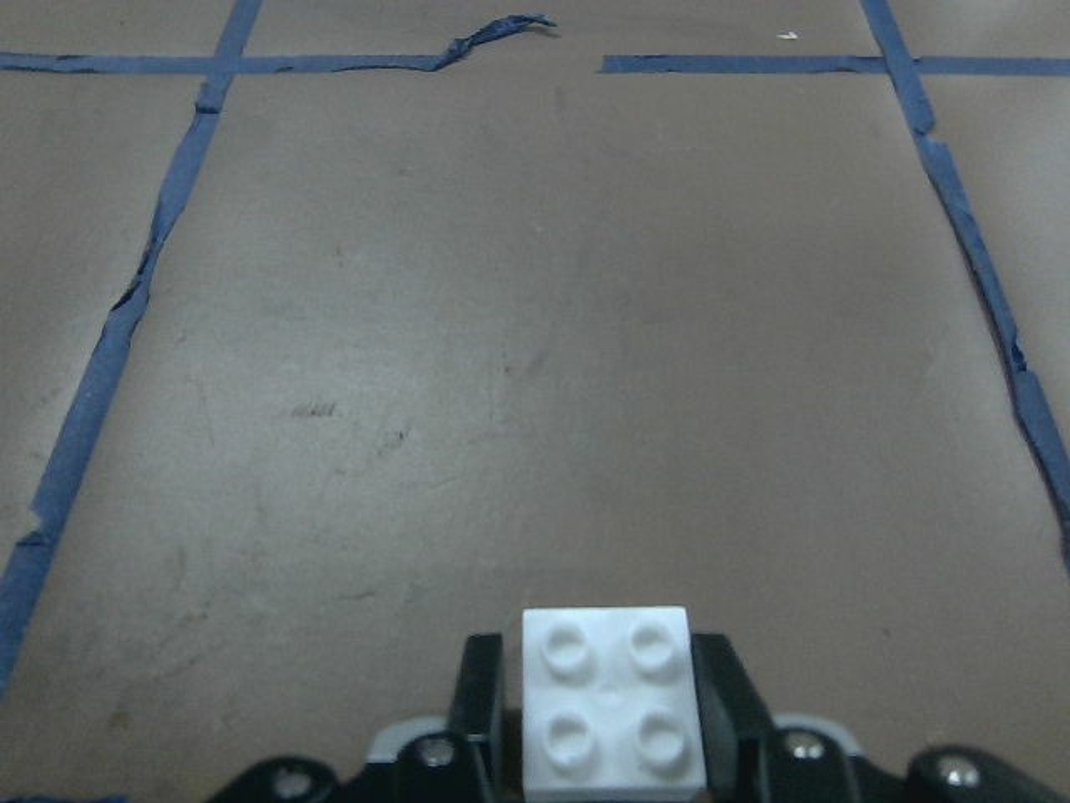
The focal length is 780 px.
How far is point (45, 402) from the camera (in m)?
0.204
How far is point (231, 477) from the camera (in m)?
0.191
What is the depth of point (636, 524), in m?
0.183
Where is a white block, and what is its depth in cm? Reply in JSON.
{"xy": [611, 710], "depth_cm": 13.9}
